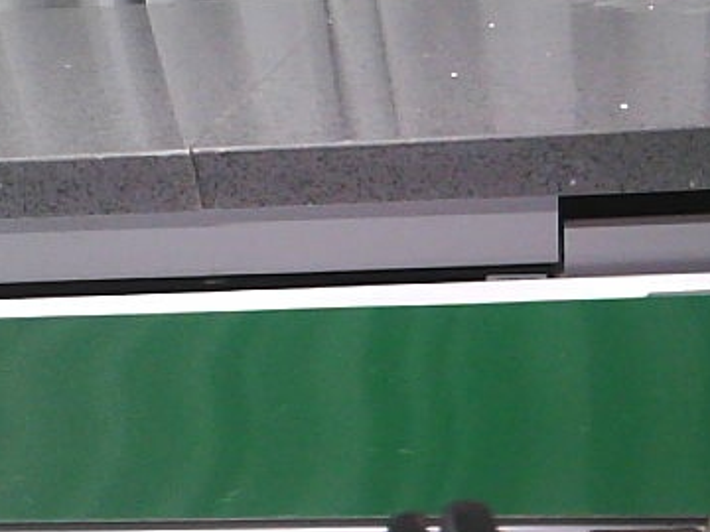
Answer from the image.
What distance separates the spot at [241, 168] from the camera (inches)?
23.4 inches
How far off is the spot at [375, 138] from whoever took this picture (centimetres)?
58.0 centimetres
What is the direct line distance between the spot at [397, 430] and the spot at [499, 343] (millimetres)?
68 millimetres
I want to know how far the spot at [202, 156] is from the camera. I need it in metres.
0.596 metres
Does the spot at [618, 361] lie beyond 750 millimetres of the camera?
no
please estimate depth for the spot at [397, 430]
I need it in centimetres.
34.0 centimetres
